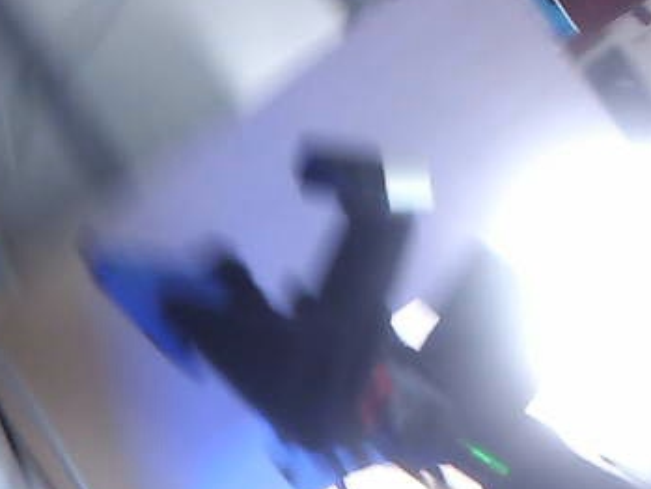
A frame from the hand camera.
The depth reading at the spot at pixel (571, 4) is 80 inches.
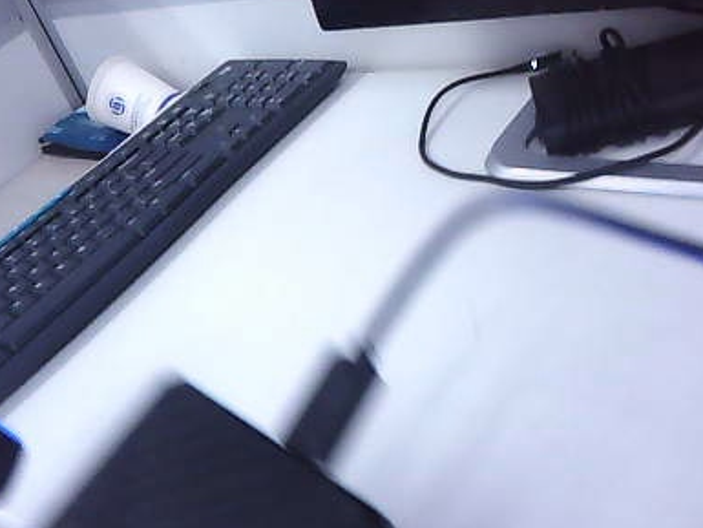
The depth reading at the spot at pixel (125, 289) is 21 inches.
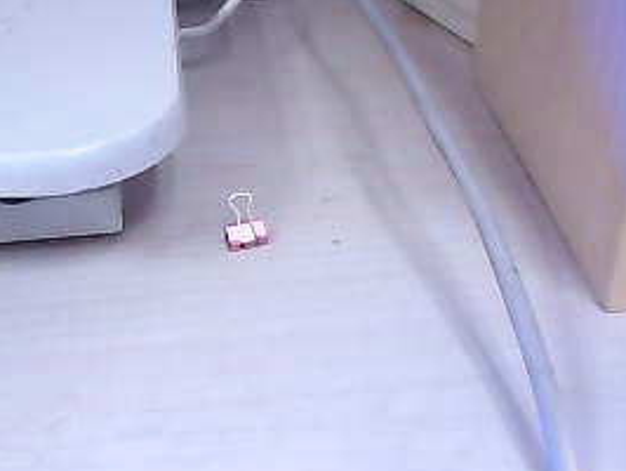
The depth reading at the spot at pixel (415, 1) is 24 inches.
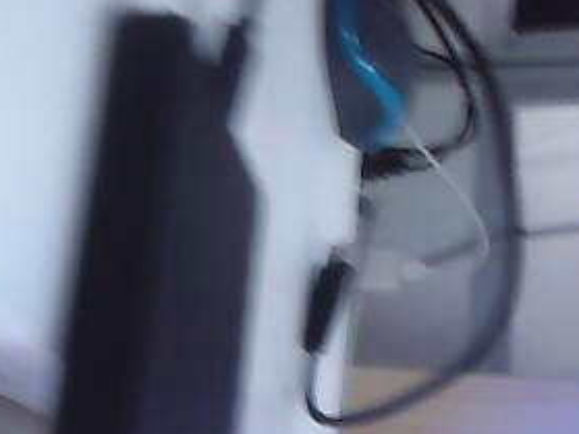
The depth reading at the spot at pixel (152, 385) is 6 inches.
